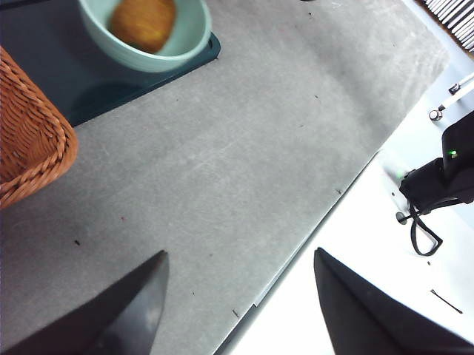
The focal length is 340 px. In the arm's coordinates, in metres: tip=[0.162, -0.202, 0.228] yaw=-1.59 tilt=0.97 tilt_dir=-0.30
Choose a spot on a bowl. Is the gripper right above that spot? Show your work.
Bowl: at (188, 40)
Where the gripper would land: (152, 333)
Gap right in the image ≈ -0.012 m (measured parallel to the ground, though from here the point appears right of the landing spot)
Gap up in the image ≈ 0.286 m
Image right, in the arm's axes = (cos(yaw), sin(yaw)) = (cos(-1.59), sin(-1.59)) = (-0.019, -1.000)
Image up, in the arm's axes = (-sin(yaw), cos(yaw)) = (1.000, -0.019)
Move = gap right × image right + gap up × image up = -0.012 × (-0.019, -1.000) + 0.286 × (1.000, -0.019) = (0.286, 0.007) m
Target = tip + move = (0.162, -0.202) + (0.286, 0.007) = (0.448, -0.195) m
Distance to move = √(0.286² + 0.007²) = 0.286 m
Lined up (within 0.02 m)? 0.286 ≥ 0.02, so no
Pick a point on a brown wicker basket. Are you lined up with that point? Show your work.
Brown wicker basket: at (38, 143)
Where the gripper would land: (152, 333)
Gap right in the image ≈ -0.117 m
Gap up in the image ≈ 0.129 m
Image right, in the arm's axes = (cos(yaw), sin(yaw)) = (cos(-1.59), sin(-1.59)) = (-0.019, -1.000)
Image up, in the arm's axes = (-sin(yaw), cos(yaw)) = (1.000, -0.019)
Move = gap right × image right + gap up × image up = -0.117 × (-0.019, -1.000) + 0.129 × (1.000, -0.019) = (0.131, 0.115) m
Target = tip + move = (0.162, -0.202) + (0.131, 0.115) = (0.293, -0.087) m
Distance to move = √(0.131² + 0.115²) = 0.174 m
Lined up (within 0.02 m)? 0.174 ≥ 0.02, so no
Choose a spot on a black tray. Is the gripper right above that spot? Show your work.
Black tray: at (43, 33)
Where the gripper would land: (152, 333)
Gap right in the image ≈ -0.159 m
Gap up in the image ≈ 0.284 m
Image right, in the arm's axes = (cos(yaw), sin(yaw)) = (cos(-1.59), sin(-1.59)) = (-0.019, -1.000)
Image up, in the arm's axes = (-sin(yaw), cos(yaw)) = (1.000, -0.019)
Move = gap right × image right + gap up × image up = -0.159 × (-0.019, -1.000) + 0.284 × (1.000, -0.019) = (0.287, 0.154) m
Target = tip + move = (0.162, -0.202) + (0.287, 0.154) = (0.449, -0.048) m
Distance to move = √(0.287² + 0.154²) = 0.326 m
Lined up (within 0.02 m)? 0.326 ≥ 0.02, so no
